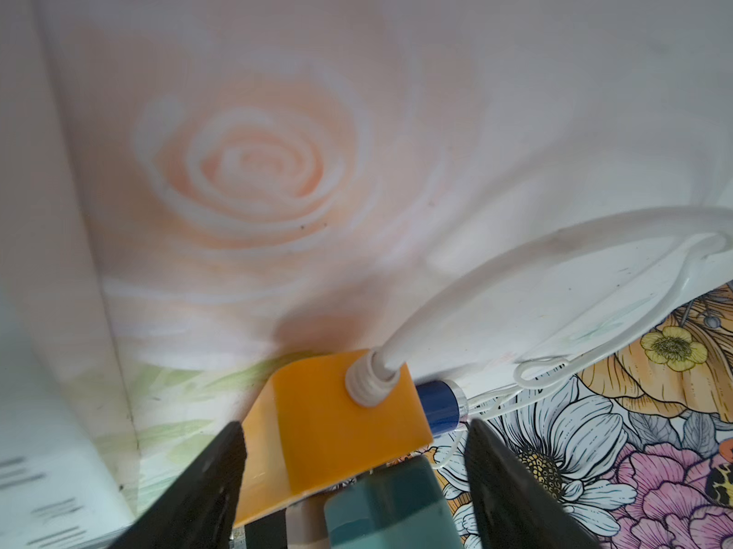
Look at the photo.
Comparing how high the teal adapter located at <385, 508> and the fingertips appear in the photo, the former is lower.
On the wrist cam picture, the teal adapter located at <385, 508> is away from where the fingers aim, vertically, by 2.3 centimeters down.
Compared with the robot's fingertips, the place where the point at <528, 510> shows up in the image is lower.
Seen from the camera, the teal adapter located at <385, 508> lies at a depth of 10.0 centimeters.
